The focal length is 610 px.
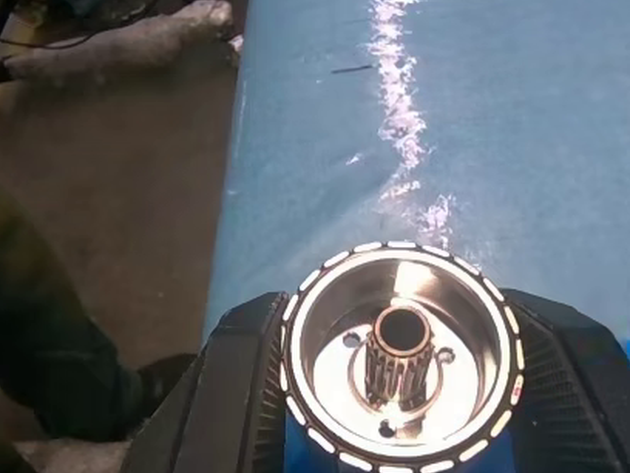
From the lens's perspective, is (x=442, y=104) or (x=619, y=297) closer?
(x=619, y=297)

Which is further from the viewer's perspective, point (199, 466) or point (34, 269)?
point (34, 269)

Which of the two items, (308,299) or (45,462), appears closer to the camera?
(308,299)

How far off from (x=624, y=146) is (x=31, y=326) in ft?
2.01

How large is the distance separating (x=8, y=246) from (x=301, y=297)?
0.57m

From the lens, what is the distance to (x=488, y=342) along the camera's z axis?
0.09m

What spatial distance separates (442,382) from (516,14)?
0.740 ft

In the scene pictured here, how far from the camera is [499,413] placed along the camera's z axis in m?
0.08

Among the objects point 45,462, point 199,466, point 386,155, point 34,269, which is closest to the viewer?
point 199,466

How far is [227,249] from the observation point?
214 millimetres

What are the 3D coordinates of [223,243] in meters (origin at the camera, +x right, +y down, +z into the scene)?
(-0.032, 0.003, 0.216)

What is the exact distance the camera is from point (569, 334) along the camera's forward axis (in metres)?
0.08

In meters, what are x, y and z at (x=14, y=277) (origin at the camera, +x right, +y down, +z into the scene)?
(-0.295, 0.040, 0.599)

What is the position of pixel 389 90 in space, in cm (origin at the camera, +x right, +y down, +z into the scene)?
(3.0, -5.9, 24.9)

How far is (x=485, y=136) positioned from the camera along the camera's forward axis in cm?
22.5

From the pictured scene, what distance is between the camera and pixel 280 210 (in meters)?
0.22

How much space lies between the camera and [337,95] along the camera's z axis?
0.831 ft

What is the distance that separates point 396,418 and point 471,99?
17.8 centimetres

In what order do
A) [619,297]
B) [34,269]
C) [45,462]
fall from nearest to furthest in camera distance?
[619,297]
[34,269]
[45,462]

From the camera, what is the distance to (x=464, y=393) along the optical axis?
0.291 ft

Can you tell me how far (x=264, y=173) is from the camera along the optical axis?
232mm

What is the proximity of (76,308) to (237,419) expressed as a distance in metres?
0.70
